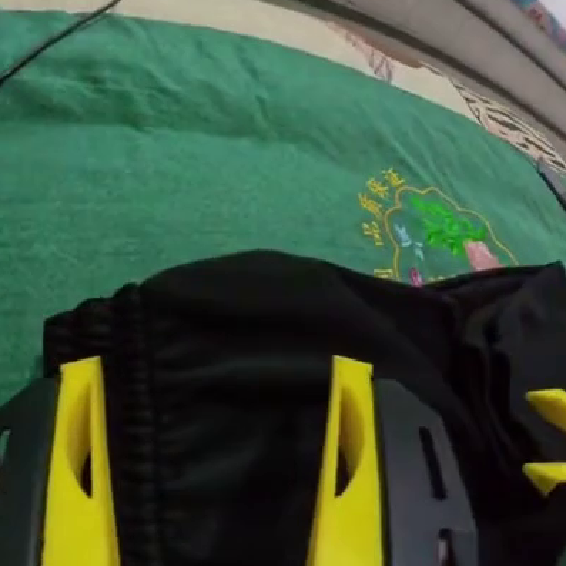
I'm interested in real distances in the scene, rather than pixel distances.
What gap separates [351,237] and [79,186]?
253 mm

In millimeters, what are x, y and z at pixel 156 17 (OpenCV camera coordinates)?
(-146, -349, 452)

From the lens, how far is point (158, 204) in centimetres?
31.2

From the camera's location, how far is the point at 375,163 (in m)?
0.497

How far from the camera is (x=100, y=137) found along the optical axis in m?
0.321

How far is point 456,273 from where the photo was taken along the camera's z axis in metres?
0.472

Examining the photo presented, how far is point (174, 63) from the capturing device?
0.402 meters

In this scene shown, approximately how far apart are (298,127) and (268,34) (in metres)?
0.246

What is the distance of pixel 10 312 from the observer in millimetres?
220

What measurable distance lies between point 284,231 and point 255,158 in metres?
0.087

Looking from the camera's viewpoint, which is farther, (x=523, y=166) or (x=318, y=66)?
(x=523, y=166)

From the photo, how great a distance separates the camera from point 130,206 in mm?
300

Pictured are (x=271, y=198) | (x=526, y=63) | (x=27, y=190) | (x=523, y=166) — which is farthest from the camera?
(x=526, y=63)

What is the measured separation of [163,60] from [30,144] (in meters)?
0.183

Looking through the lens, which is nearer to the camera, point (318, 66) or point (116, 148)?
point (116, 148)

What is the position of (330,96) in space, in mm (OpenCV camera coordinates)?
(67, -248, 517)

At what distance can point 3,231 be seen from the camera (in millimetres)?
243

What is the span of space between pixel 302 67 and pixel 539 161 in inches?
30.95

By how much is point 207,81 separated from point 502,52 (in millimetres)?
1698

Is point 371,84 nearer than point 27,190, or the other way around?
point 27,190

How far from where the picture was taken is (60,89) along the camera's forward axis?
0.323 m

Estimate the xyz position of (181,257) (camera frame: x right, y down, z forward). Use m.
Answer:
(-0.075, -0.021, 0.299)

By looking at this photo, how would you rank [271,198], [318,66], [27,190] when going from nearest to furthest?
[27,190] → [271,198] → [318,66]
